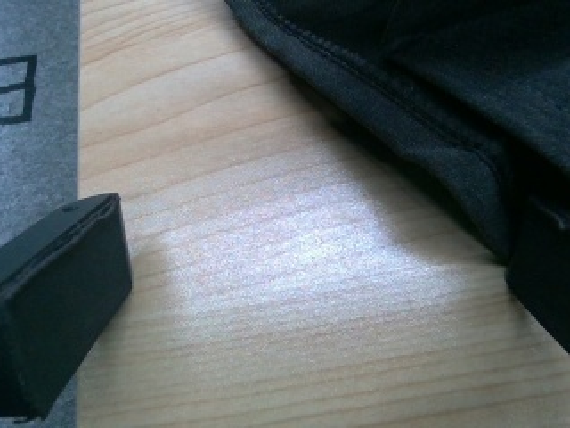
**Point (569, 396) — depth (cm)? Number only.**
8.9

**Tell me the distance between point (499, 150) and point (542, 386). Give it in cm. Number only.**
5.7

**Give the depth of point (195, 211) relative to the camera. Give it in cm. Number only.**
10.8

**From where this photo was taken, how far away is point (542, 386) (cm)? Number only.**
9.0

